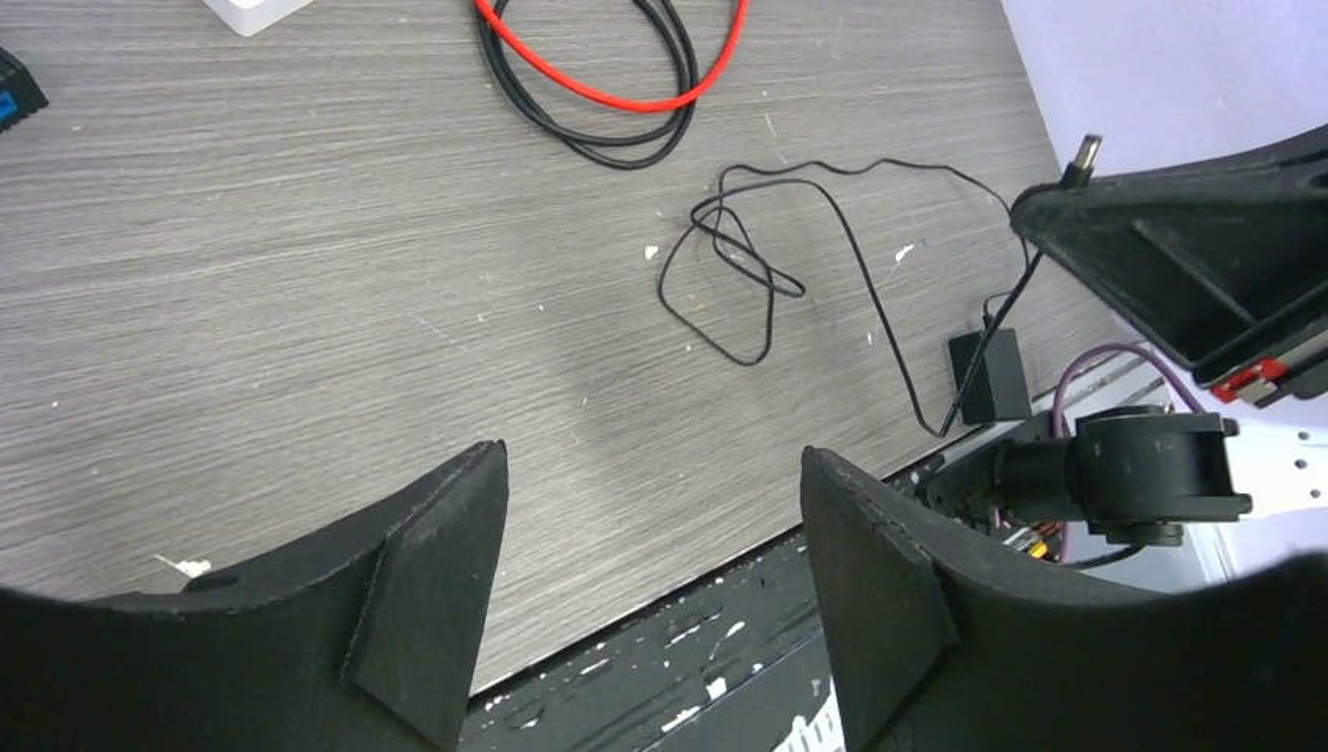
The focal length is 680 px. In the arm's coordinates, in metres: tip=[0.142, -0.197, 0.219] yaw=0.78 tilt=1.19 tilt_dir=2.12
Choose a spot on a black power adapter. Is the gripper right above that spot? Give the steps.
Black power adapter: at (998, 400)
Where the gripper would land: (438, 511)
Offset right in the picture ~ 0.397 m
Offset up in the picture ~ 0.094 m
Picture right, in the arm's axes = (cos(yaw), sin(yaw)) = (cos(0.78), sin(0.78)) = (0.711, 0.703)
Picture up, in the arm's axes = (-sin(yaw), cos(yaw)) = (-0.703, 0.711)
Move = offset right * picture right + offset up * picture up = 0.397 * (0.711, 0.703) + 0.094 * (-0.703, 0.711) = (0.216, 0.346) m
Goal = tip + move = (0.142, -0.197) + (0.216, 0.346) = (0.358, 0.149) m
Length of the move = sqrt(0.216**2 + 0.346**2) = 0.408 m
Lined up (within 0.02 m)? 0.408 >= 0.02, so no
